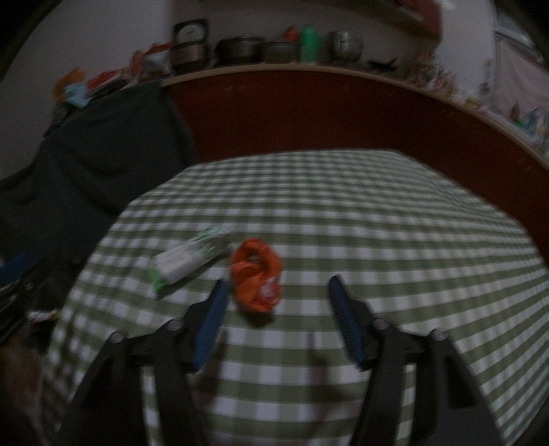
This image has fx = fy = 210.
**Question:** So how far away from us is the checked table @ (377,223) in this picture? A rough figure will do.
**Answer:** 23 centimetres

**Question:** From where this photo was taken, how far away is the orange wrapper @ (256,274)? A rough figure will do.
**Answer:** 15 centimetres

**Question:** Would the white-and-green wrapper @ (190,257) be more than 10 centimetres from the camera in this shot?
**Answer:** yep

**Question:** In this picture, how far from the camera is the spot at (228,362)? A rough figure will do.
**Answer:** 13 centimetres

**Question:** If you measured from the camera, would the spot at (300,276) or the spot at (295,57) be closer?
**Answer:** the spot at (300,276)

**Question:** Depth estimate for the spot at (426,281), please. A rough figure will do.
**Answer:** 17 centimetres

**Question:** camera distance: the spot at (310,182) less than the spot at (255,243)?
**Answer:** nope

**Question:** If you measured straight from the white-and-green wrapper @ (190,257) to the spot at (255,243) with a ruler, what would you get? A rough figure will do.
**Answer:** 6 centimetres

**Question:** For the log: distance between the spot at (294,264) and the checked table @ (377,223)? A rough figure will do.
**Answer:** 12 centimetres

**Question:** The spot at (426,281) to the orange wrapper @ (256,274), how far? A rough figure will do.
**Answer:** 17 centimetres

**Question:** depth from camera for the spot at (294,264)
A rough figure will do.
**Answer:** 19 centimetres

